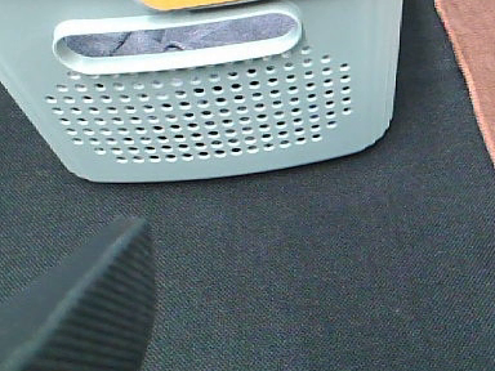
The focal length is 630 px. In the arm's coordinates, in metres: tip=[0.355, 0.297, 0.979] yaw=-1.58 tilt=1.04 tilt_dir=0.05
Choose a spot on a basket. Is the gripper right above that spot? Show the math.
Basket: pixel (299, 95)
Spot straight below the gripper: below the picture
Offset right in the picture ~ -0.027 m
Offset up in the picture ~ 0.178 m
Picture right, in the arm's axes = (cos(yaw), sin(yaw)) = (cos(-1.58), sin(-1.58)) = (-0.009, -1.000)
Picture up, in the arm's axes = (-sin(yaw), cos(yaw)) = (1.000, -0.009)
Move = offset right * picture right + offset up * picture up = -0.027 * (-0.009, -1.000) + 0.178 * (1.000, -0.009) = (0.178, 0.025) m
New position = tip + move = (0.355, 0.297) + (0.178, 0.025) = (0.533, 0.322) m
Length of the move = sqrt(0.178**2 + 0.025**2) = 0.180 m
Lined up (within 0.02 m)? 0.180 >= 0.02, so no
